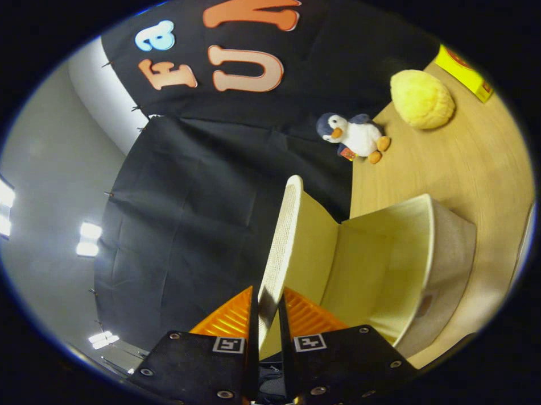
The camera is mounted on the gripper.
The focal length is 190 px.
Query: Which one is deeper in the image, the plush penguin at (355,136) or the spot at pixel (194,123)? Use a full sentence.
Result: Between the spot at pixel (194,123) and the plush penguin at (355,136), the greater distance from the camera belongs to the spot at pixel (194,123).
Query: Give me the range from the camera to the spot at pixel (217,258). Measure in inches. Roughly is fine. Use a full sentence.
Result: Looking through the camera, the spot at pixel (217,258) is about 35 in away.
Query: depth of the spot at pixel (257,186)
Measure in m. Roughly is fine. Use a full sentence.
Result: From the viewpoint of this photo, the spot at pixel (257,186) is 0.99 m away.
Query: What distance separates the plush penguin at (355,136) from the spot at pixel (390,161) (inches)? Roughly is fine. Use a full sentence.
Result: The 3D distance between the plush penguin at (355,136) and the spot at pixel (390,161) comes to 5 in.
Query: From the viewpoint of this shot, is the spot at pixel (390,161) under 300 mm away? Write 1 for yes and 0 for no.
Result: 0
